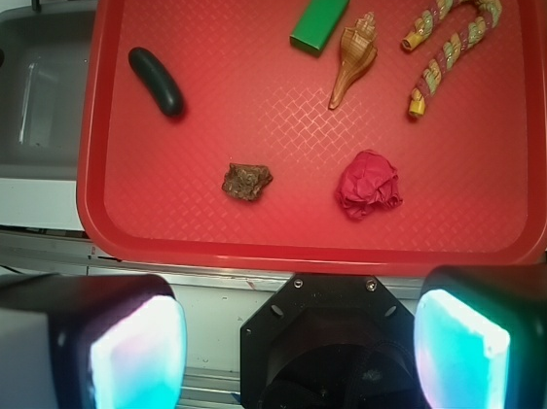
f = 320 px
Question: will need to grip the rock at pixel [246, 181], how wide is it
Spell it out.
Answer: four centimetres

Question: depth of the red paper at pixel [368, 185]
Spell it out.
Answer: twenty-four centimetres

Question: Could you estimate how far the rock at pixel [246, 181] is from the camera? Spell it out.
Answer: twenty-six centimetres

